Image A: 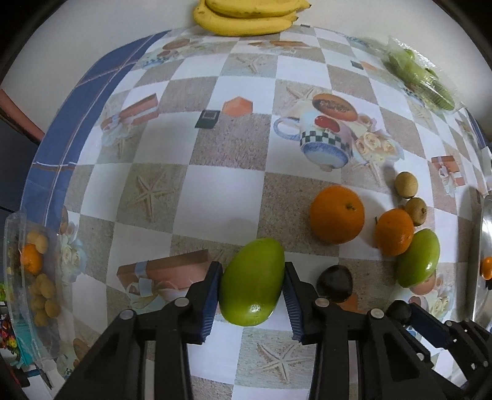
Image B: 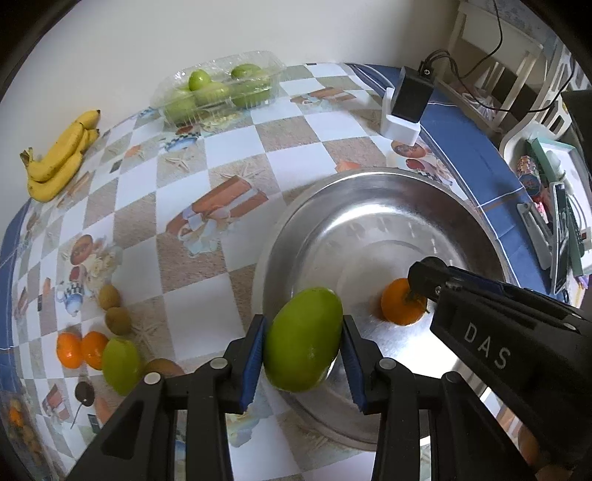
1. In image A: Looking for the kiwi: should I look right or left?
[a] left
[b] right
b
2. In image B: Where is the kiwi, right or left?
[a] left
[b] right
a
